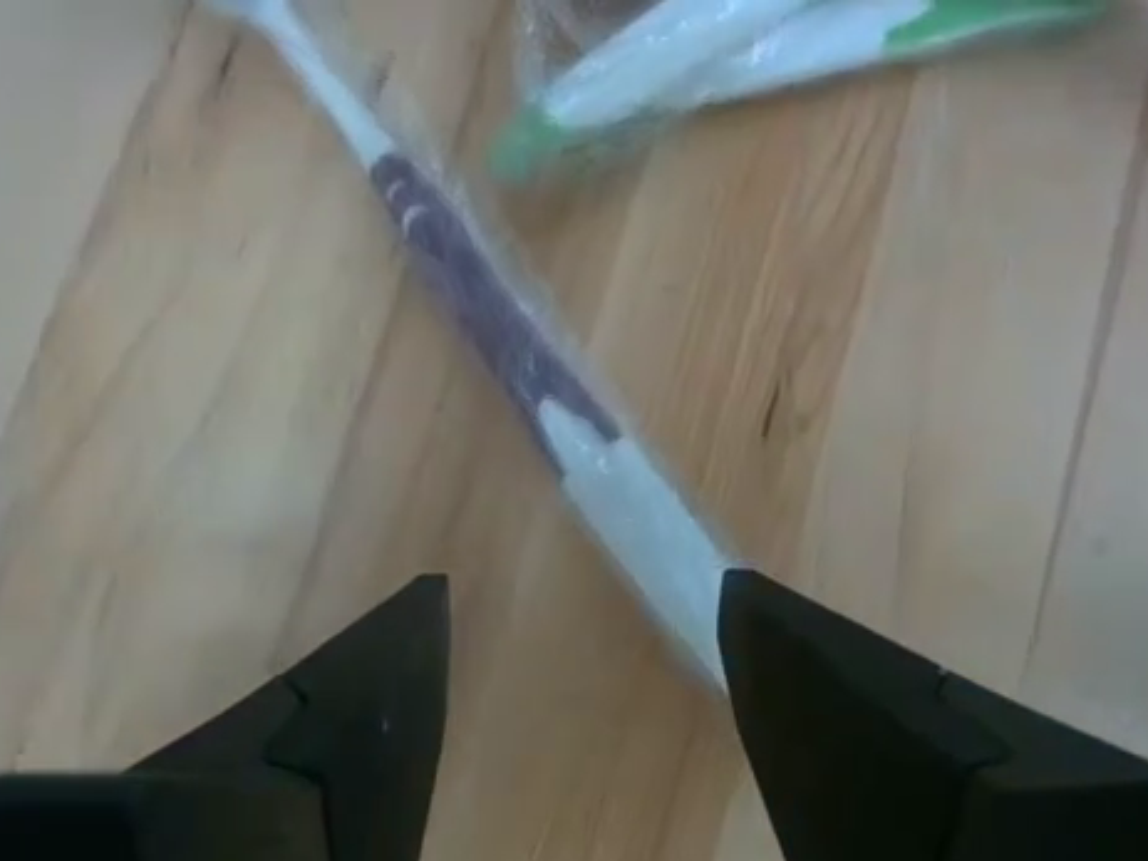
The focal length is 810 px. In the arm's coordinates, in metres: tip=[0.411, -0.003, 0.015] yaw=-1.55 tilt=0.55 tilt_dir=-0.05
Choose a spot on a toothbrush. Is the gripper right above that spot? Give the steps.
Toothbrush: at (623, 497)
Going straight down, the gripper lands at: (577, 597)
Gap right in the image ≈ 0.007 m
Gap up in the image ≈ 0.016 m
Image right, in the arm's axes = (cos(yaw), sin(yaw)) = (cos(-1.55), sin(-1.55)) = (0.021, -1.000)
Image up, in the arm's axes = (-sin(yaw), cos(yaw)) = (1.000, 0.021)
Move = gap right × image right + gap up × image up = 0.007 × (0.021, -1.000) + 0.016 × (1.000, 0.021) = (0.016, -0.007) m
Target = tip + move = (0.411, -0.003) + (0.016, -0.007) = (0.427, -0.010) m
Length of the move = √(0.016² + (-0.007)²) = 0.017 m
Lined up (within 0.02 m)? 0.017 < 0.02, so yes
